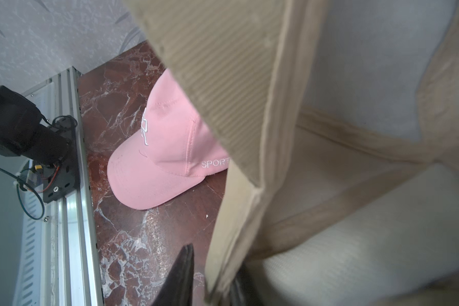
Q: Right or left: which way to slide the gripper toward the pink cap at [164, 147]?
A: Left
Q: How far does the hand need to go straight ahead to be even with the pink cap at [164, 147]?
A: 15.3 centimetres
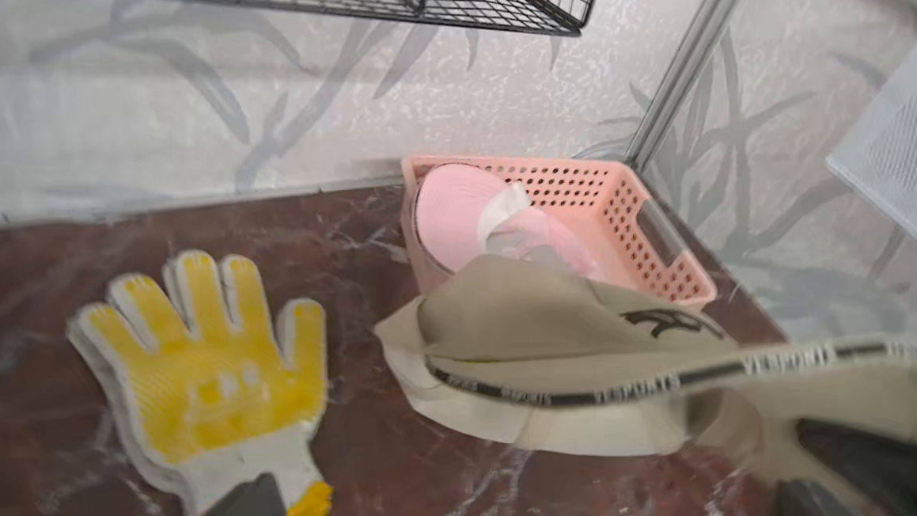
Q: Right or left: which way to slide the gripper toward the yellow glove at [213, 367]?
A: Left
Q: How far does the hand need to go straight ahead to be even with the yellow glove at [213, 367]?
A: 24.0 centimetres
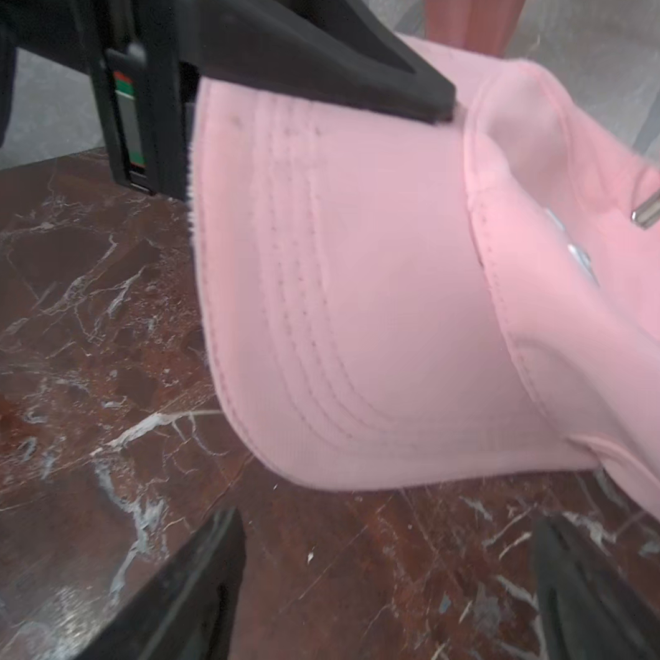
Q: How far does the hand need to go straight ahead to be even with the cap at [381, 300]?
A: 3.6 centimetres
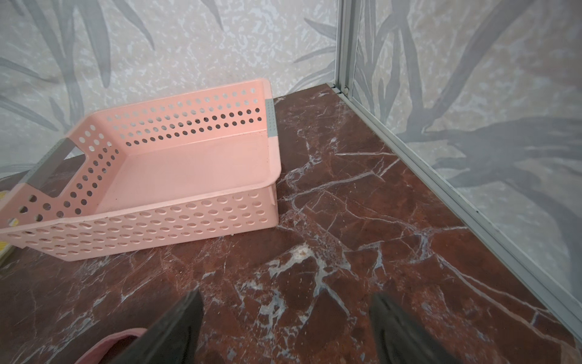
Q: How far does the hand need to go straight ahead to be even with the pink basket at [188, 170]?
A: 23.6 centimetres
